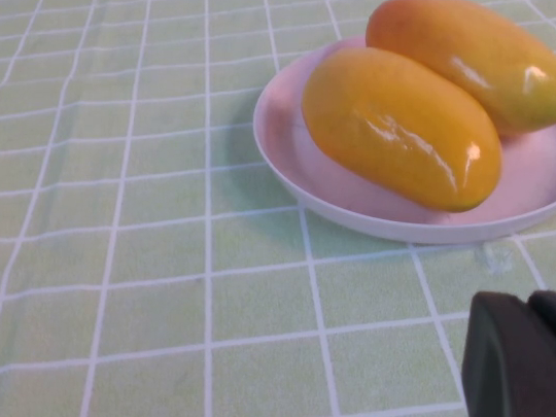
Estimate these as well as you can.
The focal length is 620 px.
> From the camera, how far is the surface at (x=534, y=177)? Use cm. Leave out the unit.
31.9
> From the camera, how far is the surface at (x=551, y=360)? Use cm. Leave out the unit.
8.5
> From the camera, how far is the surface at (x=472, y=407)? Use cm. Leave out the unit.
10.8
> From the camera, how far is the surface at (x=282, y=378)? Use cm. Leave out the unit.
24.9
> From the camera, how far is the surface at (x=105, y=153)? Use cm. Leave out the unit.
37.5
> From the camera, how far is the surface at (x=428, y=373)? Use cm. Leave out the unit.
24.5
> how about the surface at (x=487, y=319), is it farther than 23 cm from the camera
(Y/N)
N.
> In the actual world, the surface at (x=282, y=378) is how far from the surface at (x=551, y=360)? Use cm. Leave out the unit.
17.4
